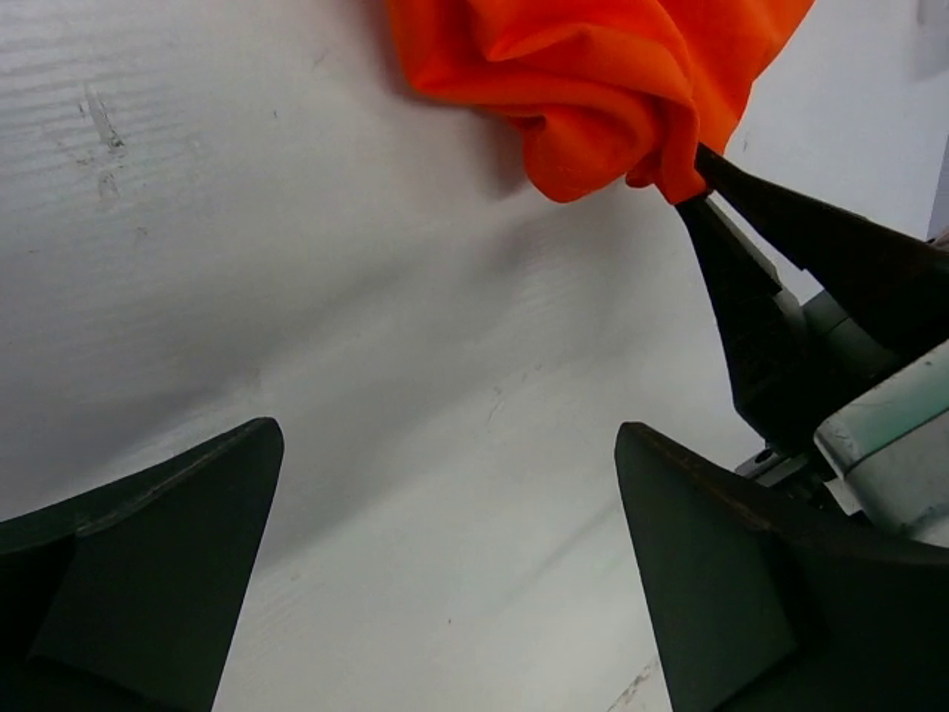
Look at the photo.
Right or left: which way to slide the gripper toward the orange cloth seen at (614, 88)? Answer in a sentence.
I'm going with right.
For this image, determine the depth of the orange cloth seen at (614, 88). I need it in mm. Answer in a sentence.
The depth is 175mm.
